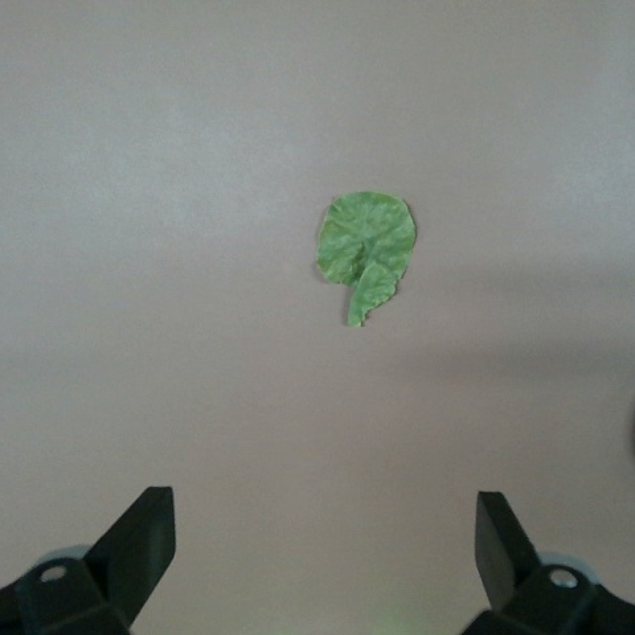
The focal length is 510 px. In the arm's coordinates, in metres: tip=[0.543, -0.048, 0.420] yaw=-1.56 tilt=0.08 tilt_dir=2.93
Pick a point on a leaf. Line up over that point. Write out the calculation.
Leaf: pixel (368, 234)
Going straight down, the gripper lands at: (356, 317)
Error right in the image ≈ 0.016 m
Error up in the image ≈ 0.091 m
Image right, in the arm's axes = (cos(yaw), sin(yaw)) = (cos(-1.56), sin(-1.56)) = (0.011, -1.000)
Image up, in the arm's axes = (-sin(yaw), cos(yaw)) = (1.000, 0.011)
Move = error right × image right + error up × image up = 0.016 × (0.011, -1.000) + 0.091 × (1.000, 0.011) = (0.091, -0.015) m
New position = tip + move = (0.543, -0.048) + (0.091, -0.015) = (0.634, -0.063) m
Length of the move = √(0.091² + (-0.015)²) = 0.092 m
Lined up before the move (within 0.02 m)? 0.092 ≥ 0.02, so no
